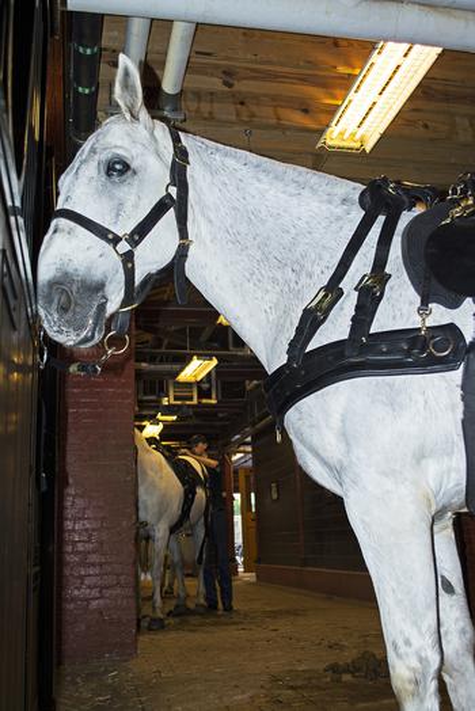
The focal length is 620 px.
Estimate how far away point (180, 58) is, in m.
3.25
